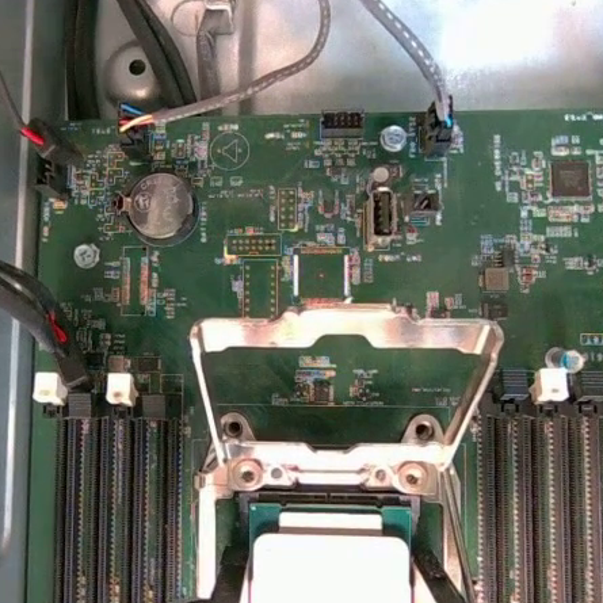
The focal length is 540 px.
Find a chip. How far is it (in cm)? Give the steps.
Position in the image: (572, 178)
Edges: (552, 178), (590, 178)
Apparent size = 590 − 552 = 38 px
True size ≈ 1.1 cm
Depth = focal length × true size ÷ apparent size = 540 × 1.1 ÷ 38 = 15.6 cm
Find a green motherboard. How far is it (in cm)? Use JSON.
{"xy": [529, 231], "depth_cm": 15.9}
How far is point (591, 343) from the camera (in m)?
0.155
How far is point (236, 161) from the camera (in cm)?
16.7
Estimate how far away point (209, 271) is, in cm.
16.5
